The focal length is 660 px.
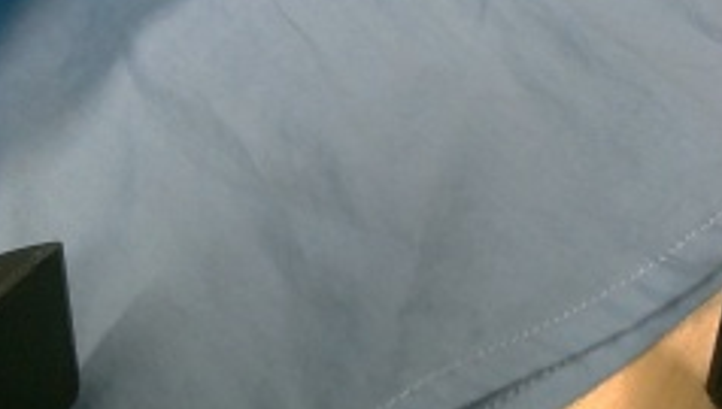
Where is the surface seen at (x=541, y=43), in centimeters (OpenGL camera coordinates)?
(3.4, 3.0, -12.7)

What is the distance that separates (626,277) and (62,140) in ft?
0.310

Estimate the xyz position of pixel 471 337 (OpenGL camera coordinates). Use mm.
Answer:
(16, -19, -96)

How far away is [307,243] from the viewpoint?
10.3 centimetres

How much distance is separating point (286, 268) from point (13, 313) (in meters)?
0.042

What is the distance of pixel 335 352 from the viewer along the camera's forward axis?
3.72 inches

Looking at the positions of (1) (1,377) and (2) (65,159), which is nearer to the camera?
(1) (1,377)

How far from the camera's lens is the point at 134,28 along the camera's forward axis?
0.403 feet

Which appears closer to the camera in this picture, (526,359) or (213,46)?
(526,359)

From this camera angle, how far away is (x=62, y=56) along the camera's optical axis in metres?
0.118

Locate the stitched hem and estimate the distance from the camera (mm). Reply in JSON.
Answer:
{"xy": [538, 343], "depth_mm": 96}

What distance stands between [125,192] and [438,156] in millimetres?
52

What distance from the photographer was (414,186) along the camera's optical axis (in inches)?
4.30

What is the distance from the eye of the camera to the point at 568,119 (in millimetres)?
118

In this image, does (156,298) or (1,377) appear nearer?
(1,377)

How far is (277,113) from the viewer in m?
0.115

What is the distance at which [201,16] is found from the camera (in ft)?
0.414

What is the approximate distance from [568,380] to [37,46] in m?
0.107
